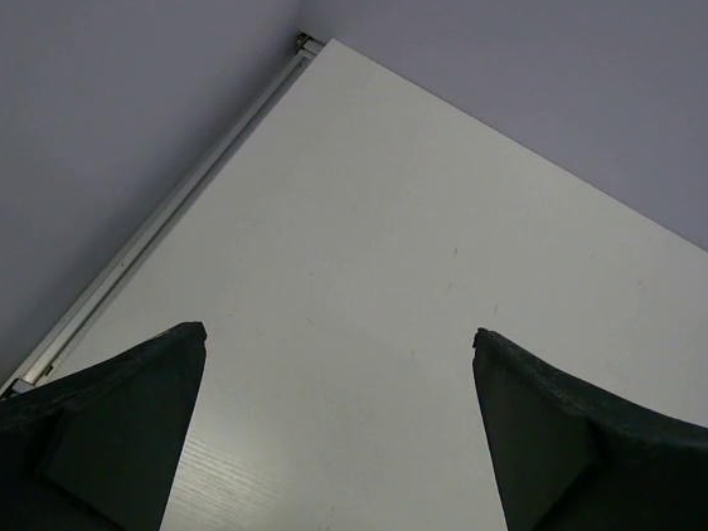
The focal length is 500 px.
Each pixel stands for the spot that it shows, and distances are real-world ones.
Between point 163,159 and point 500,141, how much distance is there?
1.629 feet

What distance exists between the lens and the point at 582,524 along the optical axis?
0.075 meters

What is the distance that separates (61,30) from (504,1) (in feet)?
1.749

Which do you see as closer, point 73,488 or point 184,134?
point 73,488

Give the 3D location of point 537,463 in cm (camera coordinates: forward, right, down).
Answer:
(9.4, 3.6, 3.9)

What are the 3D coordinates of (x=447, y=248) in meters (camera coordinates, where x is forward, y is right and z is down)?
(0.627, 0.119, -0.021)

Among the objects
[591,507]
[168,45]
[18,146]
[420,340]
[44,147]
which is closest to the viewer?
[591,507]

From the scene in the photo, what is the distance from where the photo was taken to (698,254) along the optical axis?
2.565ft

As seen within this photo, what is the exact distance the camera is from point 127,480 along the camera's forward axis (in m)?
0.101

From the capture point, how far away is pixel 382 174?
2.156 feet

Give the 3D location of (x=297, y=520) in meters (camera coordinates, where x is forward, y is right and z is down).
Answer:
(0.419, -0.049, 0.221)

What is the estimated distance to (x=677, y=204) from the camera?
75.6 centimetres

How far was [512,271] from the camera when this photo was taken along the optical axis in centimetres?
64.0

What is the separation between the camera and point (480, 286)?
61.2cm

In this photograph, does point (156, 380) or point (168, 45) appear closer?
point (156, 380)

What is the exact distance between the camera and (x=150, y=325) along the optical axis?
0.466 meters

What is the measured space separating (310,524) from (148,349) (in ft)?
1.197

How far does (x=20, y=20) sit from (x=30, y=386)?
0.289 m

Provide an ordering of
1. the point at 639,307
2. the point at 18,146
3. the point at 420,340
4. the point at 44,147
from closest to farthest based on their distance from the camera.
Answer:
the point at 18,146, the point at 44,147, the point at 420,340, the point at 639,307

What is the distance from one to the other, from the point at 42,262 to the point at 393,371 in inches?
13.48

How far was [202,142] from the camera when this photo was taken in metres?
0.612

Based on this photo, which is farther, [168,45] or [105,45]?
[168,45]

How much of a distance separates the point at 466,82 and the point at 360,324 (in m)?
0.426
